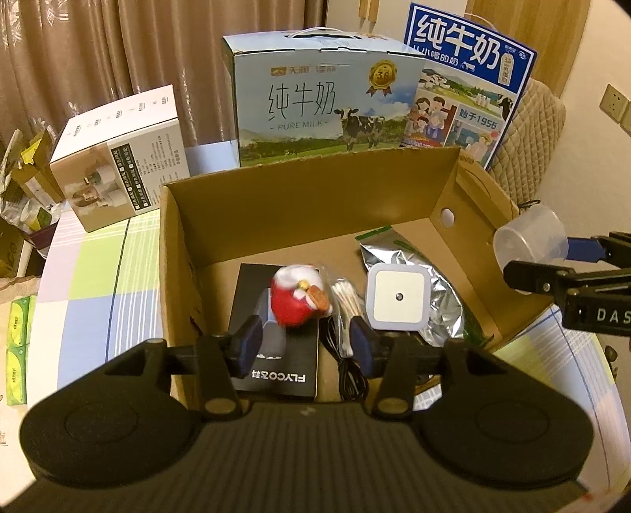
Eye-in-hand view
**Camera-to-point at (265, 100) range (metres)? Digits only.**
0.321

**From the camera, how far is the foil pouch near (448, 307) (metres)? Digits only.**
0.271

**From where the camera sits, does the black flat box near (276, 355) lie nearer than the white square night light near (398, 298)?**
Yes.

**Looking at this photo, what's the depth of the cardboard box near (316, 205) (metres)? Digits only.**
0.307

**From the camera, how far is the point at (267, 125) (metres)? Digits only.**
0.350

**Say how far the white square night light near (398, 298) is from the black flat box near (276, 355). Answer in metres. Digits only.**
0.124

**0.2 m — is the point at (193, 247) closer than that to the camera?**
No.

